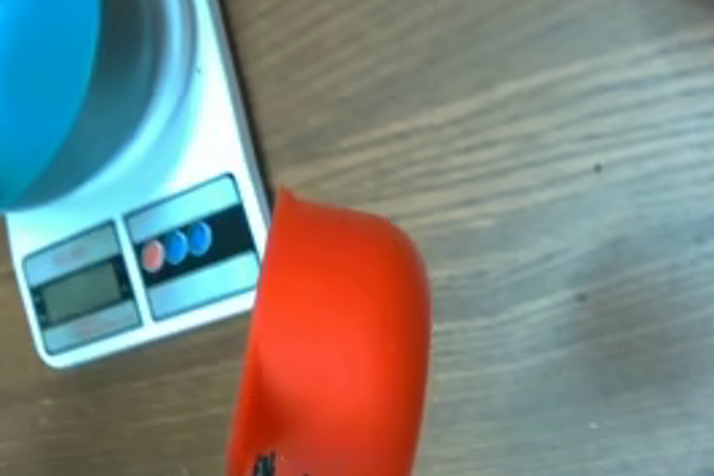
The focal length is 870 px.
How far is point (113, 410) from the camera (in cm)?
45.5
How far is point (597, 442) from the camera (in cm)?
33.2
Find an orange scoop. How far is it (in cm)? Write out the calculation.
Location: (335, 359)
Endpoints: (247, 357), (424, 390)
Apparent size = √((424 − 247)² + (390 − 357)²) = 180 px
Actual size ≈ 2.9 cm
Distance from the camera = focal length × actual size / apparent size = 870 × 2.9 / 180 = 14.0 cm
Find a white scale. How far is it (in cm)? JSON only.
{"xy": [140, 247], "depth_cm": 42.9}
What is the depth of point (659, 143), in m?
0.329
